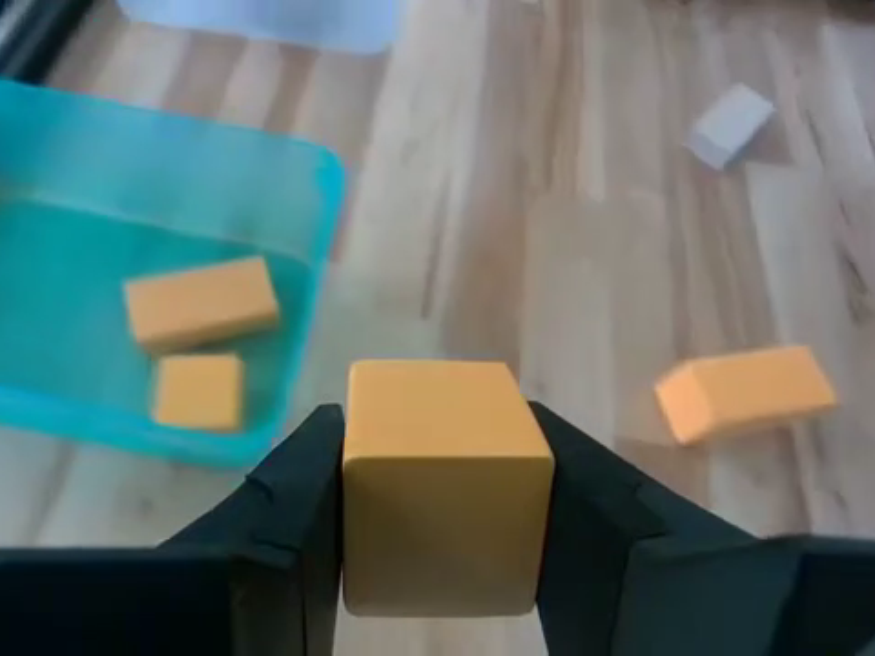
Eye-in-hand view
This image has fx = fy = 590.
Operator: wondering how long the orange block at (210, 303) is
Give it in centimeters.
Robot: 6.2
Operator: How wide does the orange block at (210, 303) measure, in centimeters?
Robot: 3.3
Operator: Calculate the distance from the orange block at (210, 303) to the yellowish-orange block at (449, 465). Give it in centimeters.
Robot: 19.4
